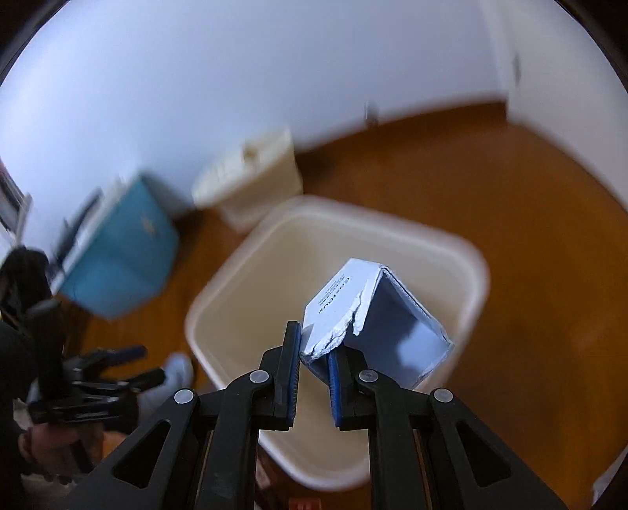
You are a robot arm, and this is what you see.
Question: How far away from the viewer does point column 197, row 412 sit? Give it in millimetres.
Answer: 60

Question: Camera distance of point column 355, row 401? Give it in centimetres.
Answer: 6.8

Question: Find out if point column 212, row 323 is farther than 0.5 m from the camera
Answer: No.

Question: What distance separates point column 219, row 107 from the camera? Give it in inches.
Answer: 25.9

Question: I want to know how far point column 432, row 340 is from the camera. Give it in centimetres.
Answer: 10.6

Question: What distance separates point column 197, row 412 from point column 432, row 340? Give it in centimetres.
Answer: 10.8

